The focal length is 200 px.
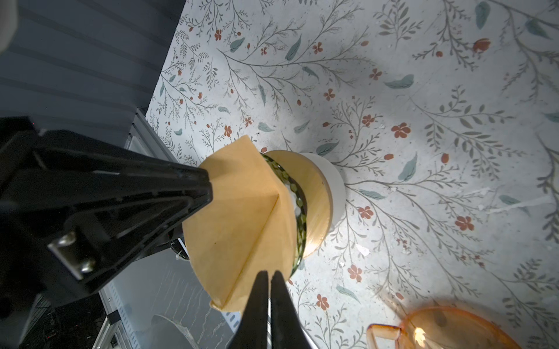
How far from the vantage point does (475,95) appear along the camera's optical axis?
18.8 centimetres

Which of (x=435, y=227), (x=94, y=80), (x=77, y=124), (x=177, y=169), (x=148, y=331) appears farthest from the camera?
(x=148, y=331)

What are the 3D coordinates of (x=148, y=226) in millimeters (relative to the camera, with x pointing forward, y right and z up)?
(116, -72, -31)

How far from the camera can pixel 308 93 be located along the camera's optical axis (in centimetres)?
27.1

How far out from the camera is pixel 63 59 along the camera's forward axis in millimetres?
357

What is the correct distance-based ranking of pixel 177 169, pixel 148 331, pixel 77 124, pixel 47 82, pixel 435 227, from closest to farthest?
pixel 177 169 < pixel 435 227 < pixel 47 82 < pixel 77 124 < pixel 148 331

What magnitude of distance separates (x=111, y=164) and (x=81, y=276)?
0.053 meters

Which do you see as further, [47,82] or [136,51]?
[136,51]

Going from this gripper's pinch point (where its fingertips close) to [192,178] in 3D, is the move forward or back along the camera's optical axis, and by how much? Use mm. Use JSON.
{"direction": "forward", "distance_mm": 31}

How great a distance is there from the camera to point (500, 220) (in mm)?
181

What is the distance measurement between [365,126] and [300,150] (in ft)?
0.287

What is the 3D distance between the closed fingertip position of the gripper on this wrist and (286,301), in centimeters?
2.4

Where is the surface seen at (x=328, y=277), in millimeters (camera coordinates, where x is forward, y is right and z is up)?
(263, 79, -135)

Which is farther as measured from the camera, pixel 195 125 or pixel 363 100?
pixel 195 125

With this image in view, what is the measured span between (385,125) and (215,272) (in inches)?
8.83

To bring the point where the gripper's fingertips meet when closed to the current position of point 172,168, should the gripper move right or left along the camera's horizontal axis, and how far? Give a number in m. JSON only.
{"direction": "left", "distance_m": 0.058}

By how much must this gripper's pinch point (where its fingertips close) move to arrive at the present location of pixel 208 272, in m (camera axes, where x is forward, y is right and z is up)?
(0.030, -0.038, -0.010)

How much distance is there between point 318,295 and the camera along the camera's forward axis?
27.1 cm

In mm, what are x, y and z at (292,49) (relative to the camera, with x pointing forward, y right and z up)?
(281, 32, 162)

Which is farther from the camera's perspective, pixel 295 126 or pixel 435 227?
pixel 295 126

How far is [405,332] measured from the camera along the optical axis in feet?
0.687

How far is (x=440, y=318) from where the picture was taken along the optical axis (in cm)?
20.1

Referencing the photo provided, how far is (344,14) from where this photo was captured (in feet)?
0.800

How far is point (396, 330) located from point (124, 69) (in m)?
0.623

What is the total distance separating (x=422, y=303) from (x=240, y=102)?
345mm

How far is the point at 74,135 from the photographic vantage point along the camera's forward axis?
10.2 cm

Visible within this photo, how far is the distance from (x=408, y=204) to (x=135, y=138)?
1.934 feet
